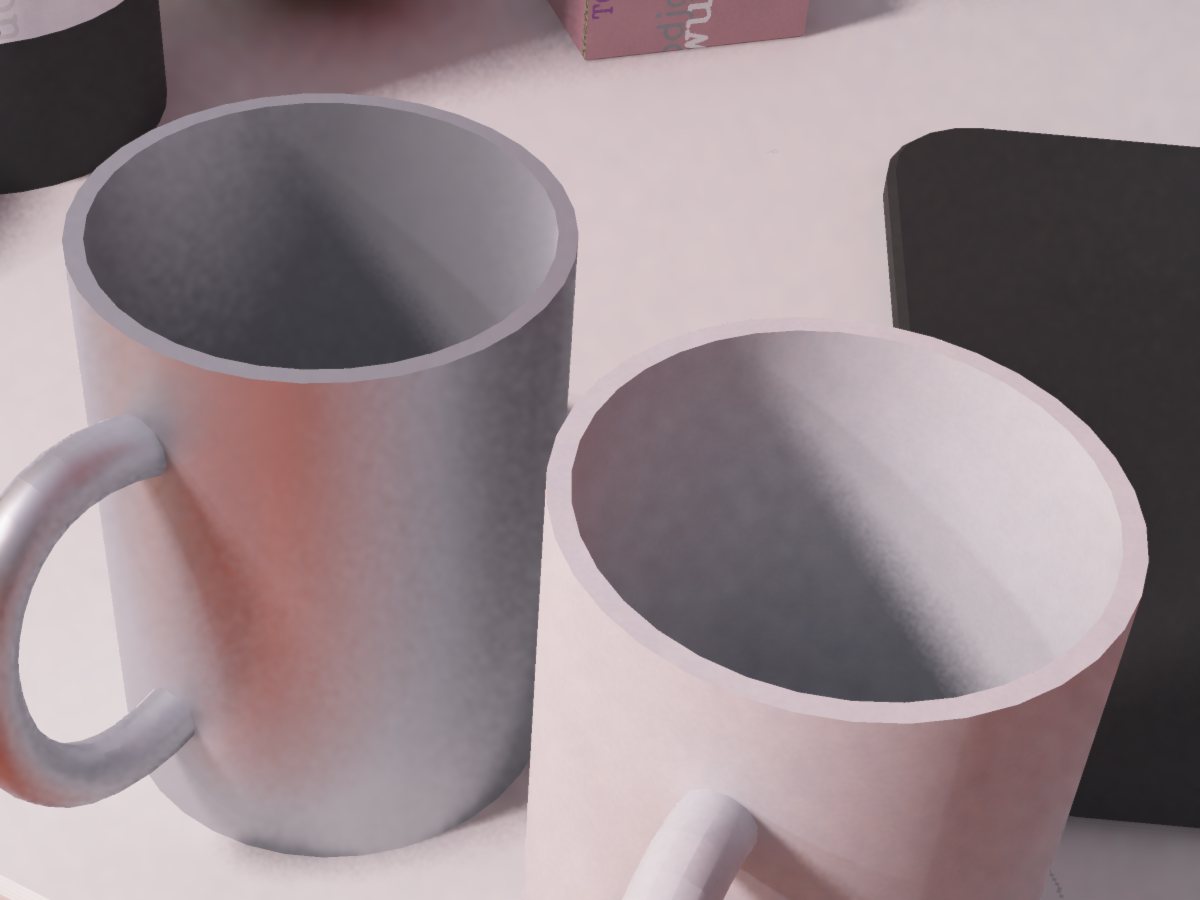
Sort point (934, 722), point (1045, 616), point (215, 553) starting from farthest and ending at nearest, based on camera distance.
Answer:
1. point (215, 553)
2. point (1045, 616)
3. point (934, 722)

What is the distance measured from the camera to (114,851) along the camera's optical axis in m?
0.330

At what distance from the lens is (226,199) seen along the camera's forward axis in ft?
1.070

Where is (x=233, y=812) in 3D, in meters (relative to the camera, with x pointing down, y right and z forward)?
(0.060, -0.061, 0.329)

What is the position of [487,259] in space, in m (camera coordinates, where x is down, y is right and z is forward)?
(-0.032, -0.019, 0.330)

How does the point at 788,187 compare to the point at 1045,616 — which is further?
the point at 788,187

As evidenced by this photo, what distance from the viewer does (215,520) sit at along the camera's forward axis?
0.285m

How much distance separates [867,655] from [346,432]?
87 mm

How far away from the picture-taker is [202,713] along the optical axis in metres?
0.315

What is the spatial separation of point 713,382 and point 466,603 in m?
0.062

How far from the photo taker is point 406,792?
32.5 cm

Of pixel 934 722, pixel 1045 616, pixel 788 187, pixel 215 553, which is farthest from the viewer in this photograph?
pixel 788 187

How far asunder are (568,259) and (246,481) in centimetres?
5.7

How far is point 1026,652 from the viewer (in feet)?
0.895

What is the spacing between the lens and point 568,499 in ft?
0.774

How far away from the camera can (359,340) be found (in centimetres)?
35.2

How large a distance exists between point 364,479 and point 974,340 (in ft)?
0.650

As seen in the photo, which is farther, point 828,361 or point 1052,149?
point 1052,149

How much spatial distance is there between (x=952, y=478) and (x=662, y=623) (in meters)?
0.050

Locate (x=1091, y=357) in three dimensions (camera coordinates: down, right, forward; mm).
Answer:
(-20, 108, 435)

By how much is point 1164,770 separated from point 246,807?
15.8cm

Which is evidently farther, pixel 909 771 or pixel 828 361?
pixel 828 361

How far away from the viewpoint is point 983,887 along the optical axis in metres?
0.239
